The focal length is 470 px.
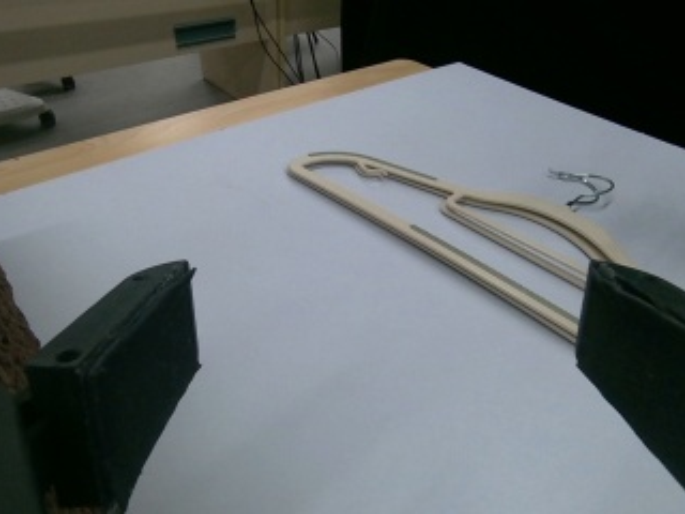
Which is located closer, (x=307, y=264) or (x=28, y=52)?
(x=307, y=264)

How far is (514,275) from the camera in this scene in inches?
13.26

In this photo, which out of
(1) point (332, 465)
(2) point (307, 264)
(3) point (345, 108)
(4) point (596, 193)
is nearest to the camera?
(1) point (332, 465)

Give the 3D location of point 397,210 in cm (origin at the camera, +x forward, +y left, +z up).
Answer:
(38.8, -4.5, 3.8)

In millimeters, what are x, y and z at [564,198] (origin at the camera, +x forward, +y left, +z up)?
(421, -200, 53)

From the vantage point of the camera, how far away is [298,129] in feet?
1.596

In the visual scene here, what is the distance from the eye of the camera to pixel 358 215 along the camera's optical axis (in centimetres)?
37.9

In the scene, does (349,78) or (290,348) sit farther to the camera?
(349,78)

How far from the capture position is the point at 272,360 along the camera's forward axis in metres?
0.266

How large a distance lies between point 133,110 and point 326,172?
5.492 feet

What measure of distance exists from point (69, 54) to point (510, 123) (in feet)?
4.096

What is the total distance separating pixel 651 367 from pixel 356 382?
0.638 ft

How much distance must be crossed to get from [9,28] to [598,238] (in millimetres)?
1399

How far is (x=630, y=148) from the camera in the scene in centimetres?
50.6

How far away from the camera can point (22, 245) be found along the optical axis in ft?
1.066

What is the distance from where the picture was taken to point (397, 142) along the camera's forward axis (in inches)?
18.86

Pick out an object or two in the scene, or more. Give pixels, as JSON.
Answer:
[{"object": "table hanger", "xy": [484, 230]}]

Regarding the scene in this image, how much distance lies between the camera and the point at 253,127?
482 millimetres
